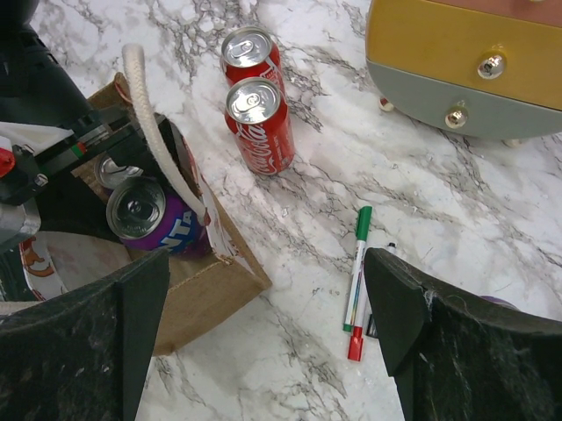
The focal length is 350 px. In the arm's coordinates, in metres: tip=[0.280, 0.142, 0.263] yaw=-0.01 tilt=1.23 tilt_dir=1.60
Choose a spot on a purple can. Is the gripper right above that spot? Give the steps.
Purple can: at (149, 217)
Where the gripper would land: (299, 304)
Error right in the image ~ -0.113 m
Error up in the image ~ 0.060 m
Image right, in the arm's axes = (cos(yaw), sin(yaw)) = (cos(-0.01), sin(-0.01)) = (1.000, -0.010)
Image up, in the arm's axes = (-sin(yaw), cos(yaw)) = (0.010, 1.000)
Move = error right * image right + error up * image up = -0.113 * (1.000, -0.010) + 0.060 * (0.010, 1.000) = (-0.112, 0.061) m
Goal = tip + move = (0.280, 0.142) + (-0.112, 0.061) = (0.168, 0.203) m
Distance to move = sqrt((-0.112)**2 + 0.061**2) = 0.128 m
Lined up (within 0.02 m)? 0.128 >= 0.02, so no
